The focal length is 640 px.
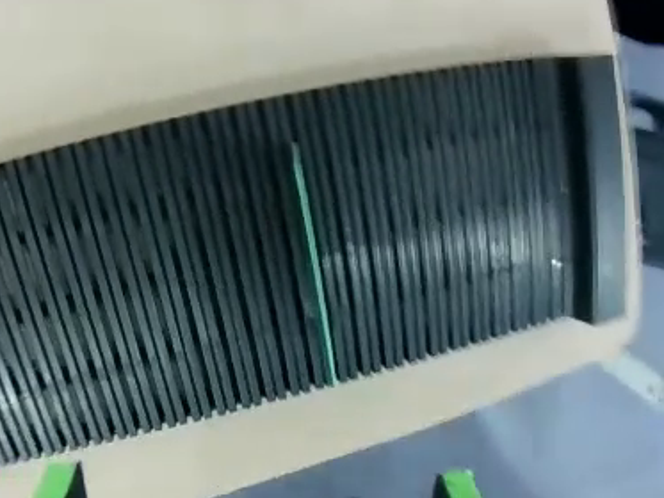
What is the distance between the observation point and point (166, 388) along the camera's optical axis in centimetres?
36.0

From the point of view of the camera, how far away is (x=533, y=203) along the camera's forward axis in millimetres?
400

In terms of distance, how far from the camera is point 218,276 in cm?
35.3

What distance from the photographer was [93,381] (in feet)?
1.131

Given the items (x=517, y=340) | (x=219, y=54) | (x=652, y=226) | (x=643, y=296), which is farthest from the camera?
(x=643, y=296)

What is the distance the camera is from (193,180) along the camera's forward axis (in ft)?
1.101

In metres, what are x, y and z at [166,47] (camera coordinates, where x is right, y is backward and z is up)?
(-0.089, -0.335, 0.114)

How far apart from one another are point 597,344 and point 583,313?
78 mm

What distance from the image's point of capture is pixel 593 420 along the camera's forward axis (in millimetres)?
1753

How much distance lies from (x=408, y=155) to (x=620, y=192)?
0.149m

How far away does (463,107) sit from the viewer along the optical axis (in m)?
0.370

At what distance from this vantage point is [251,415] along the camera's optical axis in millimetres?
401

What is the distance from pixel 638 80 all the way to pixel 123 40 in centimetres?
152.3

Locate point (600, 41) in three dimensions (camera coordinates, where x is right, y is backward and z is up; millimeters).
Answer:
(195, -414, 150)

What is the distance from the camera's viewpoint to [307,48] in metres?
0.358

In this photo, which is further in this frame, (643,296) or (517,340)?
(643,296)

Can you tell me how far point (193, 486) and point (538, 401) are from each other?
1.451 metres

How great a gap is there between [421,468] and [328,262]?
1.387 metres

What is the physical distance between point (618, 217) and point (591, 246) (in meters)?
0.027

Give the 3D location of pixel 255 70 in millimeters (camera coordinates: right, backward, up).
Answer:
(-42, -353, 103)

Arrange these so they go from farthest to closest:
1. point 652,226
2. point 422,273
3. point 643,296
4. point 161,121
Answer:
point 643,296
point 652,226
point 422,273
point 161,121

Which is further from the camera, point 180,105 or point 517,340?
point 517,340

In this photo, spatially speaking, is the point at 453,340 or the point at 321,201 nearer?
the point at 321,201
